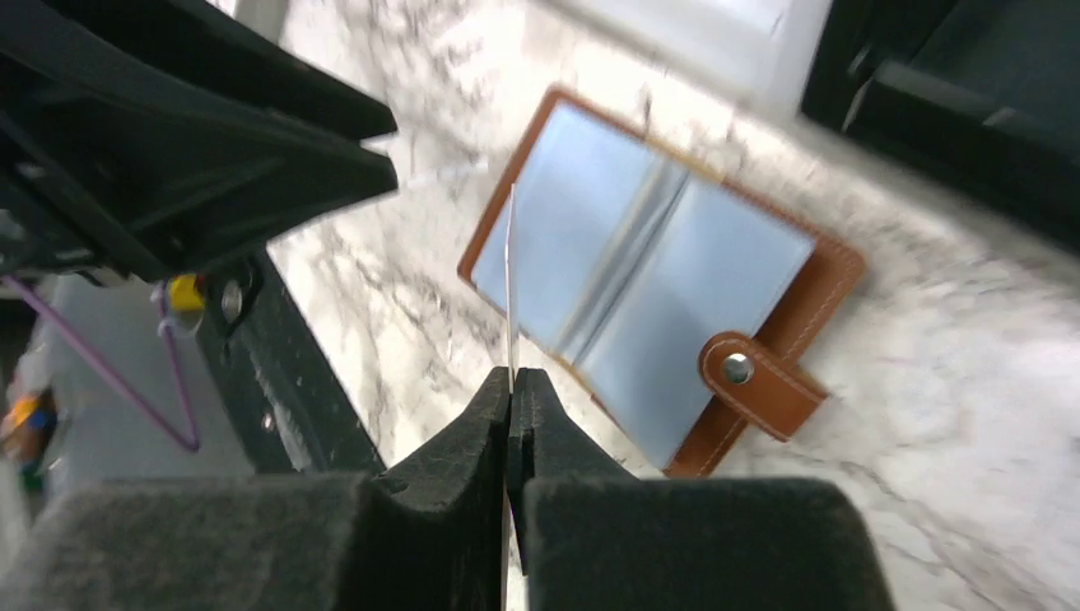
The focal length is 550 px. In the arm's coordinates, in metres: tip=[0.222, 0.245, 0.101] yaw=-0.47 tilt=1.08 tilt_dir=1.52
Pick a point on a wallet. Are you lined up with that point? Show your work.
Wallet: pixel (684, 287)
Where the gripper would land if lowered straight down: (642, 366)
Error right in the picture ~ 0.018 m
Error up in the picture ~ 0.029 m
Picture right, in the arm's axes = (cos(yaw), sin(yaw)) = (cos(-0.47), sin(-0.47)) = (0.892, -0.453)
Picture up, in the arm's axes = (-sin(yaw), cos(yaw)) = (0.453, 0.892)
Move = error right * picture right + error up * picture up = 0.018 * (0.892, -0.453) + 0.029 * (0.453, 0.892) = (0.029, 0.018) m
Target = tip + move = (0.222, 0.245) + (0.029, 0.018) = (0.251, 0.263) m
Distance to move = sqrt(0.029**2 + 0.018**2) = 0.034 m
Lined up (within 0.02 m)? 0.034 >= 0.02, so no
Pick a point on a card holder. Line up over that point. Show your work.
Card holder: pixel (767, 395)
Where the gripper would land if lowered straight down: (642, 366)
Error right in the picture ~ 0.049 m
Error up in the picture ~ -0.008 m
Picture right, in the arm's axes = (cos(yaw), sin(yaw)) = (cos(-0.47), sin(-0.47)) = (0.892, -0.453)
Picture up, in the arm's axes = (-sin(yaw), cos(yaw)) = (0.453, 0.892)
Move = error right * picture right + error up * picture up = 0.049 * (0.892, -0.453) + (-0.008) * (0.453, 0.892) = (0.040, -0.029) m
Target = tip + move = (0.222, 0.245) + (0.040, -0.029) = (0.262, 0.216) m
Distance to move = sqrt(0.040**2 + (-0.029)**2) = 0.049 m
Lined up already (within 0.02 m)? 0.049 >= 0.02, so no
